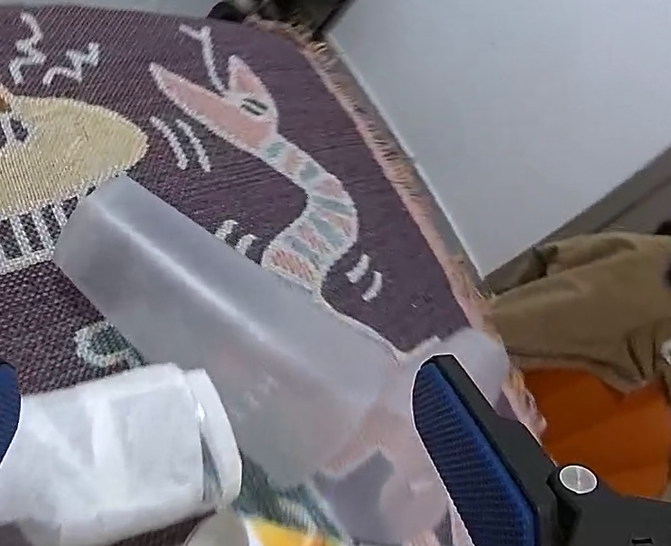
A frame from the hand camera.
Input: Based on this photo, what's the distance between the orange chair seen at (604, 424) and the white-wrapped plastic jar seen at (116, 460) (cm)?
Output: 92 cm
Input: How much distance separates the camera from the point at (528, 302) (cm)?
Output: The point at (528, 302) sits about 90 cm away.
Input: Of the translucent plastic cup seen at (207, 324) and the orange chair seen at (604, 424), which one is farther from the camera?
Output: The farther one is the orange chair.
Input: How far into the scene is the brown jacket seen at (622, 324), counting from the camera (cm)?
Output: Maybe 83 cm.
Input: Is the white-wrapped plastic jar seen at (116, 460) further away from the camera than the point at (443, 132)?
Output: No.
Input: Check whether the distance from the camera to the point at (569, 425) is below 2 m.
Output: Yes.
